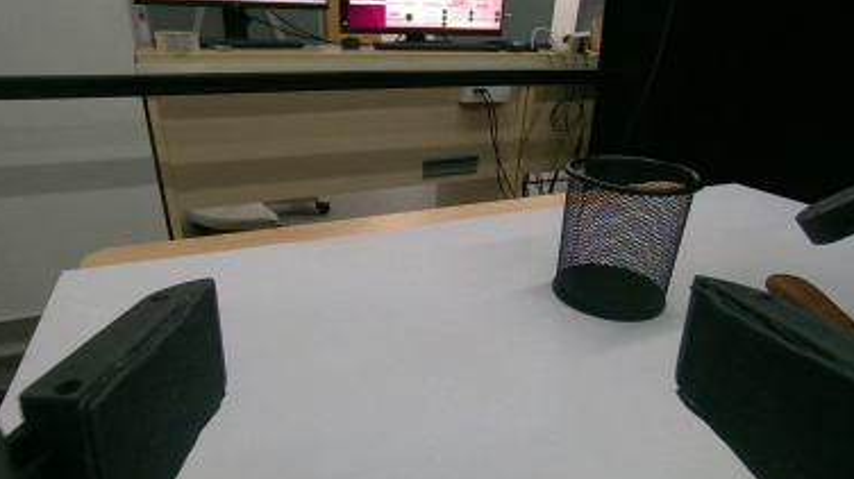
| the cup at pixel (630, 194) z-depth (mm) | 308 |
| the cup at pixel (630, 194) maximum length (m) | 0.123 |
